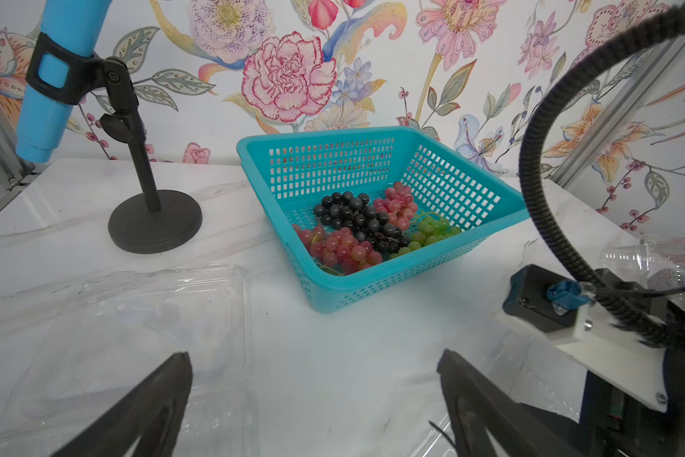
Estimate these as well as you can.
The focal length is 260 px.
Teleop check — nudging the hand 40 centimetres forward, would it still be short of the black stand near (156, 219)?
No
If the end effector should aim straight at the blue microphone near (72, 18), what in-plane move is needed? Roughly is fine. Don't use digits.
Left by twenty centimetres; up by thirteen centimetres
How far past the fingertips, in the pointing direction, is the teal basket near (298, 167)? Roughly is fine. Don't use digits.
Thirty-three centimetres
